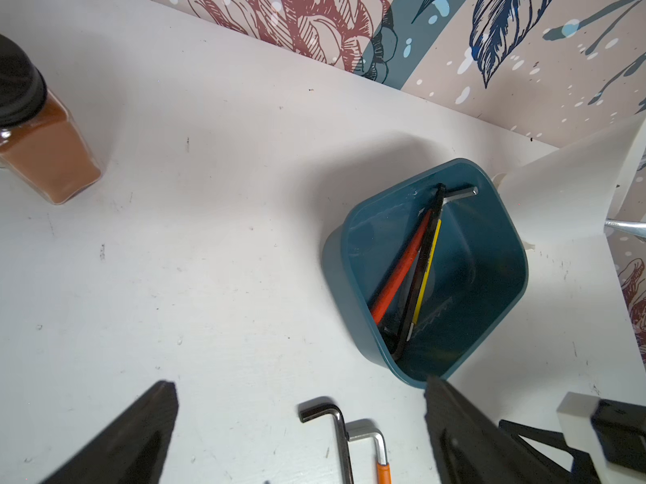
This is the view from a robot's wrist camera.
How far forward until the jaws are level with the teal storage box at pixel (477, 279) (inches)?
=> 9.3 inches ahead.
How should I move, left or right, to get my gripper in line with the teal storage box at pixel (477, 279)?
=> Right, judging by the image.
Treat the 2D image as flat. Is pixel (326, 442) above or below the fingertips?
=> Pixel (326, 442) appears below the fingertips in the 2D image.
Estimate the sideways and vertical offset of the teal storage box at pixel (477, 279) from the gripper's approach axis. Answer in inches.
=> It's 9.2 inches right and 4.8 inches down.
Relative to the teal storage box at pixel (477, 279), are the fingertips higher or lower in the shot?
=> The fingertips are lower in the shot.
